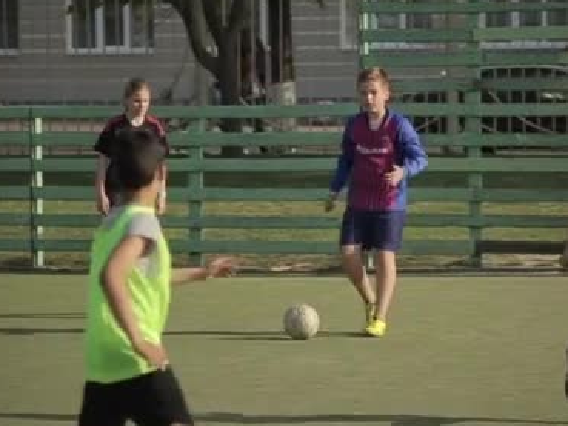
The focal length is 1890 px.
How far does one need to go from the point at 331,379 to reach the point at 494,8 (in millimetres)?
7090

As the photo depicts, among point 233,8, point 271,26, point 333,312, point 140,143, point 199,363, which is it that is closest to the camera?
point 140,143

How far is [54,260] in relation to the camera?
62.8ft

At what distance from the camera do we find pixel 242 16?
28384mm

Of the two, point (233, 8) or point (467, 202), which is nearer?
point (467, 202)

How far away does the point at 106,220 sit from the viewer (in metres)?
6.87

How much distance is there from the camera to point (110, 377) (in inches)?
267

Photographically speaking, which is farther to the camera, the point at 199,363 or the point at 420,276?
the point at 420,276

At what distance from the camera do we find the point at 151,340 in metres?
6.75

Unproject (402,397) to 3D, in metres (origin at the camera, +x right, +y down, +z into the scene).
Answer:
(0.65, 1.02, 10.39)

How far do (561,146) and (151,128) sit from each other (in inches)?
217

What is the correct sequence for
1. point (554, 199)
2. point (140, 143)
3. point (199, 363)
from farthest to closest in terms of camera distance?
point (554, 199)
point (199, 363)
point (140, 143)

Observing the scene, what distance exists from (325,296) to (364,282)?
2.48 metres

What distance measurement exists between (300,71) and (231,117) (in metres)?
24.3

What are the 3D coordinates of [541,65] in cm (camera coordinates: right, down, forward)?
(236, -136, 1731)

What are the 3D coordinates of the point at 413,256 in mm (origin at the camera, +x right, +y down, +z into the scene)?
(1245, 415, 18168)

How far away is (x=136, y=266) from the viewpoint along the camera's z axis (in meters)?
6.81

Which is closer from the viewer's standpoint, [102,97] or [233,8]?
[233,8]

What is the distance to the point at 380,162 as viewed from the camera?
1313cm

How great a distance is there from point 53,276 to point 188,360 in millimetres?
6068

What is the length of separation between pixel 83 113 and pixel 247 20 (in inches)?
493

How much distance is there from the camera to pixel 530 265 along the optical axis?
17.5 meters

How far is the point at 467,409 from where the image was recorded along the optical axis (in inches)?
394
